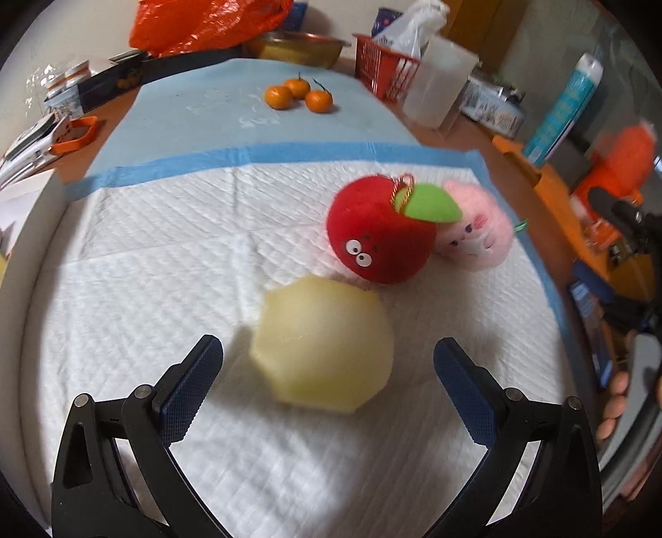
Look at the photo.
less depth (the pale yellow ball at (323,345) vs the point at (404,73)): pale yellow ball at (323,345)
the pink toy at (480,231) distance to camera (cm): 14.8
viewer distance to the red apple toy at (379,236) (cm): 13.0
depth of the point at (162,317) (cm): 11.9
